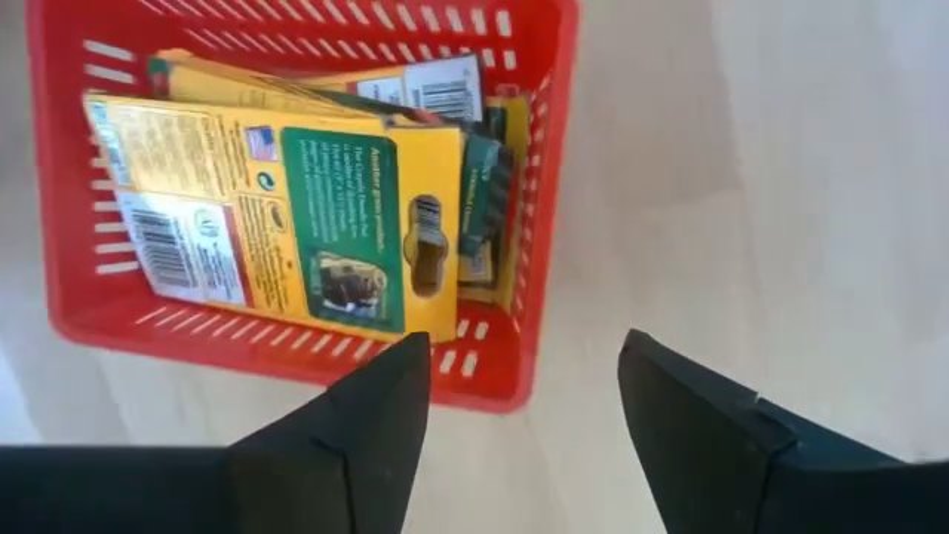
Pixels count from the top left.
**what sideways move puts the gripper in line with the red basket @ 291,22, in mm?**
left: 76

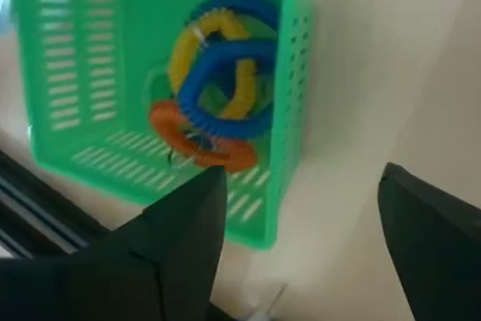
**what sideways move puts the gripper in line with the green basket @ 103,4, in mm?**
left: 106

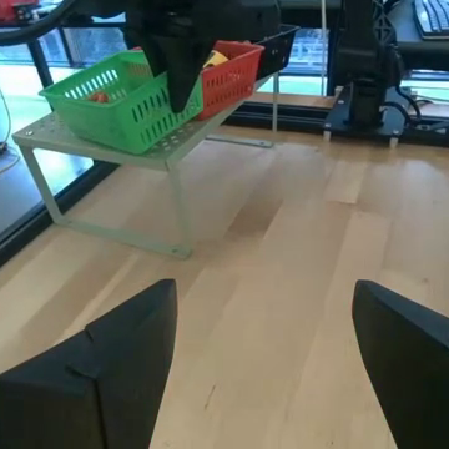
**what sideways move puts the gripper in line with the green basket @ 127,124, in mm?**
left: 100

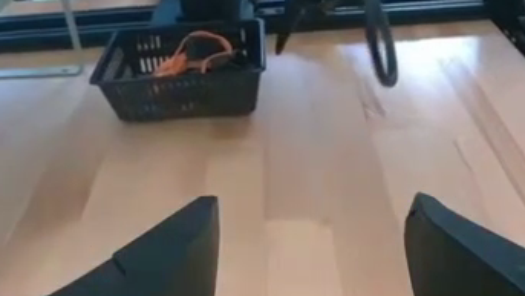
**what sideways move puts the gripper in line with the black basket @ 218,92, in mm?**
left: 55

